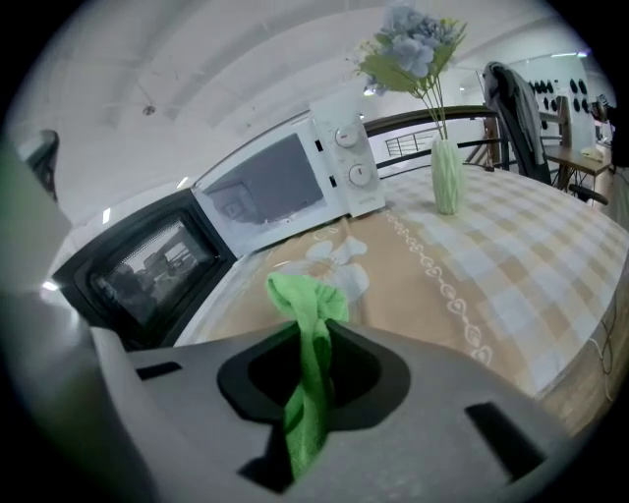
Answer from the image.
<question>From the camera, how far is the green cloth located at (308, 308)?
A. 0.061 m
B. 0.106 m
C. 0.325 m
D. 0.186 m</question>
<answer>B</answer>
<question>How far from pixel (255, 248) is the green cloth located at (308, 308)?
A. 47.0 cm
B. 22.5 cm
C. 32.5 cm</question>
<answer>C</answer>
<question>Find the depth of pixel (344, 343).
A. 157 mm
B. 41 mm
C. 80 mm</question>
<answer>C</answer>
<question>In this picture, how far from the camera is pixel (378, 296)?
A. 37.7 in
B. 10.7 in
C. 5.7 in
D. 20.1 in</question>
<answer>C</answer>
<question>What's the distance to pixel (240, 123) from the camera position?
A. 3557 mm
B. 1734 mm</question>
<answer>A</answer>
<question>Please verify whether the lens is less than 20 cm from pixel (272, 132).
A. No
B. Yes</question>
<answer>A</answer>
